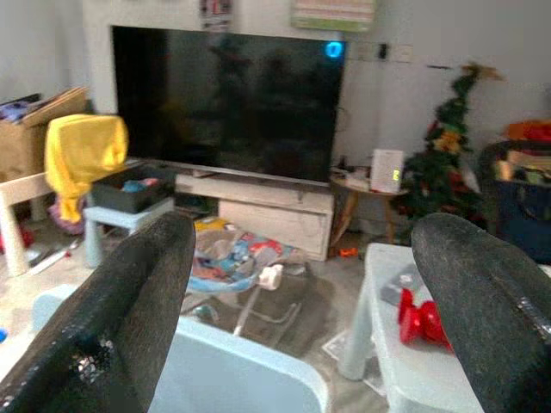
### By what amount is pixel [198, 400] deeper than pixel [527, 331]?
[1] 0.616 meters [2] 0.307 meters [3] 0.153 meters
[2] 0.307 meters

### Where along the depth axis is pixel [152, 269], counting from the camera?
[1] 0.071 meters [2] 0.147 meters
[1] 0.071 meters

### More than 0.5 meters between the camera and pixel [287, 373]?
[1] Yes [2] No
[2] No

### Give an estimate of the distance between pixel [152, 269] and pixel [200, 396].
[1] 0.212 meters [2] 0.354 meters
[2] 0.354 meters

